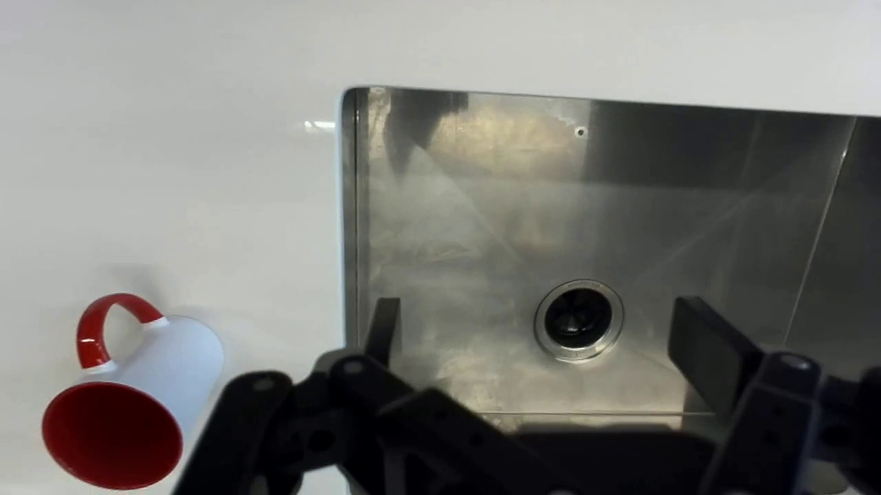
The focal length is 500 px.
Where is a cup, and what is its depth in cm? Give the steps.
Pixel: (172, 372)
Endpoints: (83, 377), (195, 424)
Apparent size = √((195 − 83)² + (424 − 377)²) = 121 px
Physical size ≈ 7.8 cm
Distance = focal length × physical size / apparent size = 500 × 7.8 / 121 = 32.2 cm
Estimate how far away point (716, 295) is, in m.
0.648
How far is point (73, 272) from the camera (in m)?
0.405
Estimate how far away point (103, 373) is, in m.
0.328
